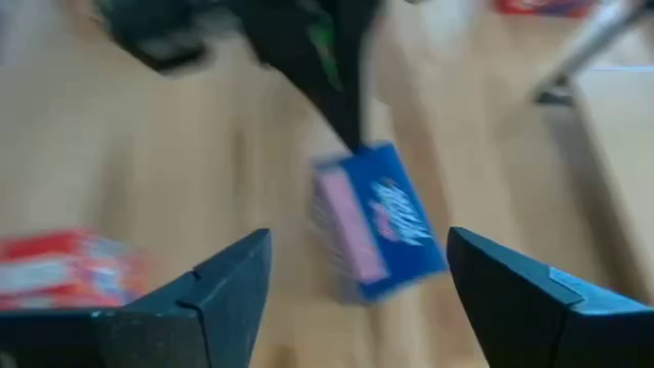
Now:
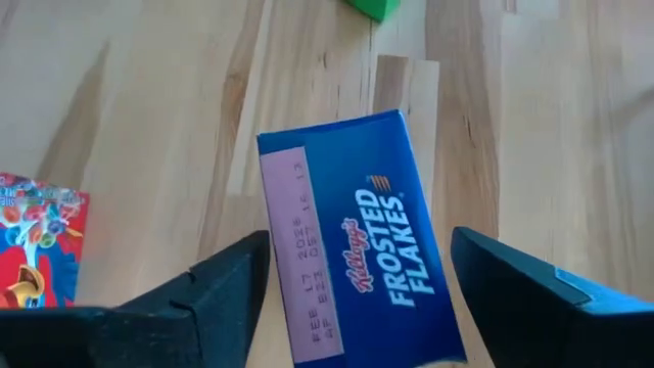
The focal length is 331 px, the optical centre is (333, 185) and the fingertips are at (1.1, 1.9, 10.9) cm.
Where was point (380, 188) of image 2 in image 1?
[392, 184]
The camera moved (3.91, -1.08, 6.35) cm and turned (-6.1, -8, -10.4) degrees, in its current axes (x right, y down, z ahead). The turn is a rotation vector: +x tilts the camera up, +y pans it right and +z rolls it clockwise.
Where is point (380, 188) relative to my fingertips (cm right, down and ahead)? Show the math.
Same point in image 1: (392, 184)
Lens distortion: small
Corrected for the turn = (392, 184) rotated by (6.1, 8, 10.4) degrees = (444, 164)
Parallax in x = 444 - 380 = 64 px
Pixels from centre = 444 - 333 = 111 px
Depth = (focal length * move right - pixels from centre * move ahead) / parallax = (331 * 3.91 - 111 * 6.35) / 64 = (1294.21 - 704.85) / 64 = 589.36 / 64 = 9.2 cm
Right of the camera = (x - centre x) * depth / focal length = (380 - 333) * 9.2 / 331 = 1.3 cm
Down from the camera = (y - centre y) * depth / focal length = (188 - 185) * 9.2 / 331 = 0.1 cm
Offset = (right, down, depth) - fingertips = (1.3, 0.1, 9.2) - (1.1, 1.9, 10.9) = (0.2, -1.8, -1.7) cm
Between the fingers? no
